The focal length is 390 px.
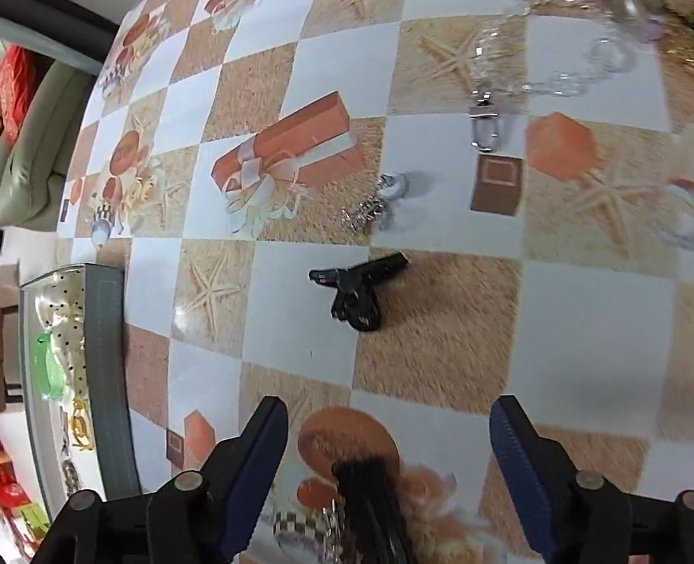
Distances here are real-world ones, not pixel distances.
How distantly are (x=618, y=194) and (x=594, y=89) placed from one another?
5.0cm

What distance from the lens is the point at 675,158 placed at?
0.367 feet

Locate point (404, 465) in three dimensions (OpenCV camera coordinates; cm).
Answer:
(2.4, 8.0, 15.6)

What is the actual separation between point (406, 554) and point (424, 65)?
23.1 cm

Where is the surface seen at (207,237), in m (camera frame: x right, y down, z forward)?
(-0.084, -0.027, 0.222)

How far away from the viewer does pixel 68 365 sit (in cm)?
20.8

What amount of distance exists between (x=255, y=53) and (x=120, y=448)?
29.6 cm

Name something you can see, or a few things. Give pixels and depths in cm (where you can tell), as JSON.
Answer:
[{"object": "long black clip", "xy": [378, 525], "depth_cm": 15.2}, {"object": "clear chain", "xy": [531, 82]}]

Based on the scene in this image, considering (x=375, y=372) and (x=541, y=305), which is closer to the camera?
(x=541, y=305)

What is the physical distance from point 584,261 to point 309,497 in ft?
0.555

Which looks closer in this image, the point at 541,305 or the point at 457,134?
the point at 541,305

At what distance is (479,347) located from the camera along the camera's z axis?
14.6 cm

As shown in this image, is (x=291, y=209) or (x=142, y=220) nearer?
(x=291, y=209)

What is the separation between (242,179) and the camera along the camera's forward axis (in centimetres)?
21.3

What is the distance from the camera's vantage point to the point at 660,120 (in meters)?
0.115

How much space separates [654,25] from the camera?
0.361 feet

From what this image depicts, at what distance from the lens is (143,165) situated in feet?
0.882

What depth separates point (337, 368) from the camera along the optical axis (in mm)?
175
